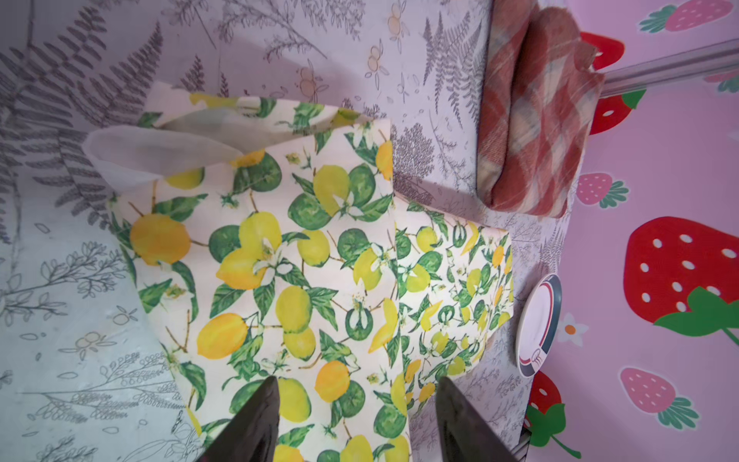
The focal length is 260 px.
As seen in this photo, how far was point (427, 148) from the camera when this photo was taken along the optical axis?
0.25 m

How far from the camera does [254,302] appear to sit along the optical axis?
0.14 metres

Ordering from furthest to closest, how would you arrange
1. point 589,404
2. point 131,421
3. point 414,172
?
point 589,404
point 414,172
point 131,421

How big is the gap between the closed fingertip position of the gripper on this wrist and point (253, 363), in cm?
7.4

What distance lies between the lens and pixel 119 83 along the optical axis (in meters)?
0.12

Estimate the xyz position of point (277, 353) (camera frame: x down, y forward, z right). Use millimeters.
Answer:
(58, 145, -46)

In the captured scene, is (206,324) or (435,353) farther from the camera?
(435,353)

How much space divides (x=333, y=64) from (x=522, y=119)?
0.709 ft

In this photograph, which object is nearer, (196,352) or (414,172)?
(196,352)

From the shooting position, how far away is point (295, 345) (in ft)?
0.49

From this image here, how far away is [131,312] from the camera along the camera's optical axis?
136mm

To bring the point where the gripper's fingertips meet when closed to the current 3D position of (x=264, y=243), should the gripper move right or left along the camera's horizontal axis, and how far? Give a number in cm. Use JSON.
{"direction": "left", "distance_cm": 4.9}

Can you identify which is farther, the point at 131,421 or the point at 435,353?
the point at 435,353

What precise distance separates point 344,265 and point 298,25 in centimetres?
14.4

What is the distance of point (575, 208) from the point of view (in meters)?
0.57

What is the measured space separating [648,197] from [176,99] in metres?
0.73

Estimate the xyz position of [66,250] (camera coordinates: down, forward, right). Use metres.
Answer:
(0.003, 0.119, -0.135)

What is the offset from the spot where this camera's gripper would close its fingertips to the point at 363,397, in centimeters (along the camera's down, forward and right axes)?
(3.9, 6.7, 0.4)

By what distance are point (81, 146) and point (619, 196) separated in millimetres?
760

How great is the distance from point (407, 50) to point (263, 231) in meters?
0.19

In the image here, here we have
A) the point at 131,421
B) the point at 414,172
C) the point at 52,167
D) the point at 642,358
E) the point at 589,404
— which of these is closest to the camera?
the point at 52,167

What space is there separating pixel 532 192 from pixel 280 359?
0.32 m

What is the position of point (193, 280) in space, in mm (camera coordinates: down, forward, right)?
(17, 125, -80)

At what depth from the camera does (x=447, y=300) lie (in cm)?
23.4

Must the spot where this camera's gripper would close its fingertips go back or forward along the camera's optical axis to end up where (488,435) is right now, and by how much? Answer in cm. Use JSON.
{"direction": "back", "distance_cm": 2.8}

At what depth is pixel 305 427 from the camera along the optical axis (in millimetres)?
151

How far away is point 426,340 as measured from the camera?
0.784ft
